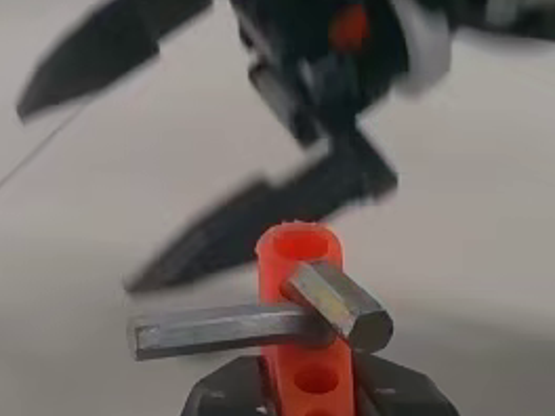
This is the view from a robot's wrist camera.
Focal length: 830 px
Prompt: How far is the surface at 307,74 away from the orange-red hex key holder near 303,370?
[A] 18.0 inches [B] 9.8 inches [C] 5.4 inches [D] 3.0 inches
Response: [C] 5.4 inches

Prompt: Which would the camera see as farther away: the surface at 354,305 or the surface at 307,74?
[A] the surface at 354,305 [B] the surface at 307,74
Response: [B] the surface at 307,74

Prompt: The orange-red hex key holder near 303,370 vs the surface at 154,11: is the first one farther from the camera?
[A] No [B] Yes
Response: [A] No

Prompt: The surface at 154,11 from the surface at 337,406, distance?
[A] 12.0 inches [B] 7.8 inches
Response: [B] 7.8 inches

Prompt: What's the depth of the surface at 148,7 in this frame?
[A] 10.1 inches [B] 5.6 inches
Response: [A] 10.1 inches

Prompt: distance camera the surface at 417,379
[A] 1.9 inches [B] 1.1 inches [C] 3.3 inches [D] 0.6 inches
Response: [C] 3.3 inches

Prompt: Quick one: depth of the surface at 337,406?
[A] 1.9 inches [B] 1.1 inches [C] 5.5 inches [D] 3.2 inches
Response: [D] 3.2 inches

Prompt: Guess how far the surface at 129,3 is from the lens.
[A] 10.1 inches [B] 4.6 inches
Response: [A] 10.1 inches

